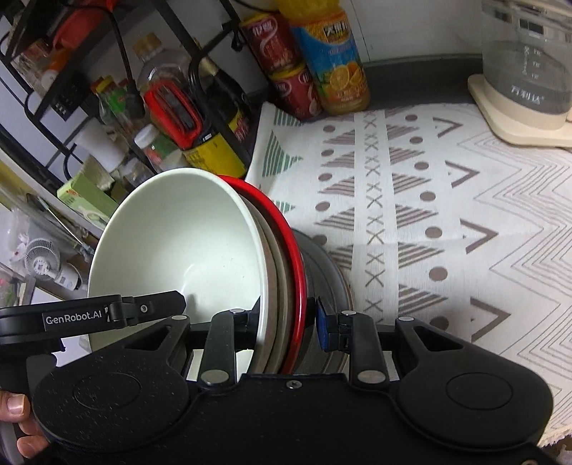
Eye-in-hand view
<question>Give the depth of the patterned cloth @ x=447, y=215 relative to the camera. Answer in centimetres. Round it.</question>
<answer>I'd say 25 cm.</answer>
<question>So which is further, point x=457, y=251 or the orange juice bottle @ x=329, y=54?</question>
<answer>The orange juice bottle @ x=329, y=54.</answer>
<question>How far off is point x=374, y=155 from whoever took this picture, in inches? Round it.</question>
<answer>Point x=374, y=155 sits about 13 in away.</answer>
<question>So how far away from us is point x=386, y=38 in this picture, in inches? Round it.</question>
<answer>Around 13 in.</answer>
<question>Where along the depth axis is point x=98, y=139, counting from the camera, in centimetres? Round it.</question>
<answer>I'd say 36 cm.</answer>
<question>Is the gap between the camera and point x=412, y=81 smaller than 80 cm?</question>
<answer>yes</answer>
